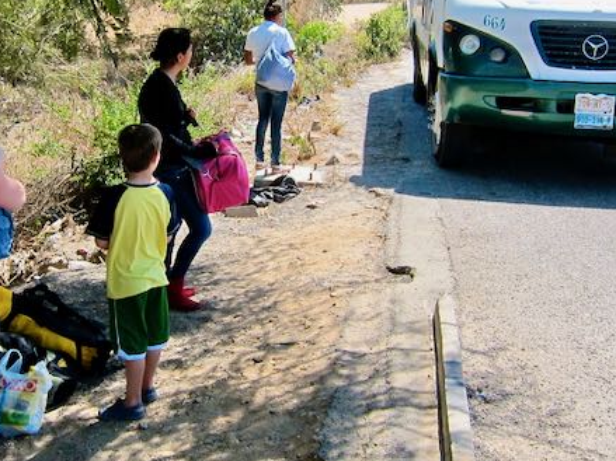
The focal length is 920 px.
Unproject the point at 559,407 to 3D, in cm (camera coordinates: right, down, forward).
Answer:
(110, 77, 421)

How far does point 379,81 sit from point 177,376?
11322 millimetres

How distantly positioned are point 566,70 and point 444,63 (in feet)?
3.33

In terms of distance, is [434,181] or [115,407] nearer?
[115,407]

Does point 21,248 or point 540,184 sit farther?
point 540,184

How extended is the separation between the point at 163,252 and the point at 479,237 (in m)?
3.23

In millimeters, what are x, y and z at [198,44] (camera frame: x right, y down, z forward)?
(-2033, -3471, 16882)

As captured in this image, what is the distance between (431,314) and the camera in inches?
203

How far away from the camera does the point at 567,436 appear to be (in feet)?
13.0

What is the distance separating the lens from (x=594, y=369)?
4613 millimetres

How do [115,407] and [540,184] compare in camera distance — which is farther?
[540,184]

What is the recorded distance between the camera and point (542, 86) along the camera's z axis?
757 centimetres

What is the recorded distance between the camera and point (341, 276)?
5868mm

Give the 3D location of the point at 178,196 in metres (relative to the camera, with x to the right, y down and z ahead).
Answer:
(-0.73, -0.19, 5.15)

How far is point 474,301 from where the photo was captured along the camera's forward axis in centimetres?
546

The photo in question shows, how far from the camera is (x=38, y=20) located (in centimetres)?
630

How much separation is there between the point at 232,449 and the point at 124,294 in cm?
79

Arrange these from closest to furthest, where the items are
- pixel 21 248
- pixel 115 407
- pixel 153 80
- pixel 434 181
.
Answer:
pixel 115 407, pixel 153 80, pixel 21 248, pixel 434 181

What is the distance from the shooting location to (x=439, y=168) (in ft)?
28.6

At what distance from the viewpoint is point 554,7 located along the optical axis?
7.48 m

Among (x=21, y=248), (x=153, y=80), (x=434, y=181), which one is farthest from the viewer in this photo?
(x=434, y=181)

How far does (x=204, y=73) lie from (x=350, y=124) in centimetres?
294

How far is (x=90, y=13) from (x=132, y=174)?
0.98 m
